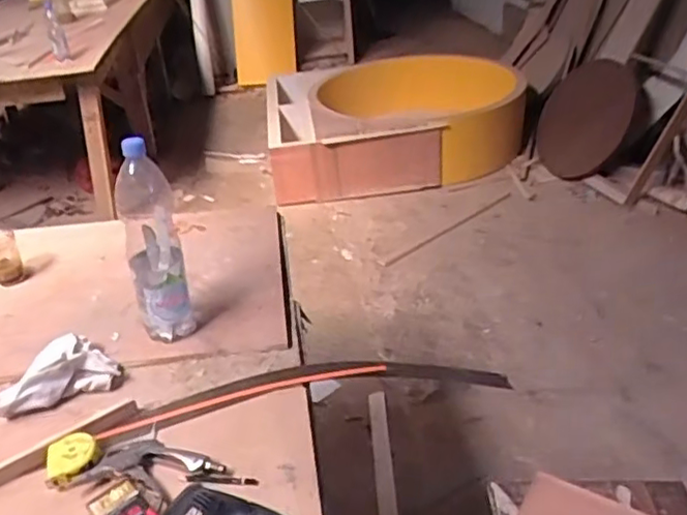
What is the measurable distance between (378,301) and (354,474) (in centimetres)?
88.2

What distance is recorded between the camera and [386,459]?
6.326 ft

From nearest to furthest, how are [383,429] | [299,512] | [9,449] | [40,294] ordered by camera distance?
1. [299,512]
2. [9,449]
3. [40,294]
4. [383,429]

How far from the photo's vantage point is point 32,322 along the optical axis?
116.0cm

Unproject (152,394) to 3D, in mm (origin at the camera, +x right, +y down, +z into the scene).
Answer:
(-291, 209, 996)

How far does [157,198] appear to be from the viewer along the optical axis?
0.998 metres

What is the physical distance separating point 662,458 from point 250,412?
1420 millimetres

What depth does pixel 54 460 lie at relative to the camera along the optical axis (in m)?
0.848

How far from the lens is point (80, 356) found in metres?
0.997

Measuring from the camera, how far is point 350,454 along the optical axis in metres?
1.980

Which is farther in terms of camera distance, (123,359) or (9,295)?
(9,295)

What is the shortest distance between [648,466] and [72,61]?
2.496m

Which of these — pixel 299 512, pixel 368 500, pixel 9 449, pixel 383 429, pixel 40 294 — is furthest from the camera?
pixel 383 429

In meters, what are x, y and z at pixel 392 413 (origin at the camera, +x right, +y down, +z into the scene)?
(0.151, 0.482, 2.066)

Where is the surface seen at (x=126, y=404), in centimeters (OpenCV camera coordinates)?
(-31.2, 21.2, 93.8)

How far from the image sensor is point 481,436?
1.980 m

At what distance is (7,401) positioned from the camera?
93.7cm

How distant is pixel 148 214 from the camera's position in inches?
40.30

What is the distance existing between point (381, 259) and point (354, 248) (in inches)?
6.53

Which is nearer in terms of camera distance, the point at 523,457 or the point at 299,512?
the point at 299,512

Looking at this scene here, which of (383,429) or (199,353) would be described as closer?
(199,353)

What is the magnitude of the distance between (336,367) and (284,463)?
0.652 feet

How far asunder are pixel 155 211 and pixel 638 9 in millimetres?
2285
